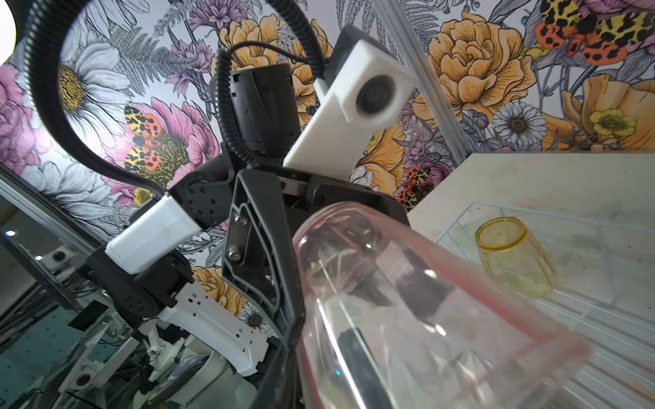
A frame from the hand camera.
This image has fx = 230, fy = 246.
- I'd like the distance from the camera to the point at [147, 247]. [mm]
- The camera is 303 mm from the point at [147, 247].
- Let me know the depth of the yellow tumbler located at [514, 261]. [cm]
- It's about 30.8 cm away.
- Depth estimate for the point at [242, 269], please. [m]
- About 0.130 m from the camera.
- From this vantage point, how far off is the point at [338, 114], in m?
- Maybe 0.134 m.
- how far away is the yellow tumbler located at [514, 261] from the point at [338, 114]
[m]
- Estimated: 0.325 m.
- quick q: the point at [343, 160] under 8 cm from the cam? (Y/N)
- N
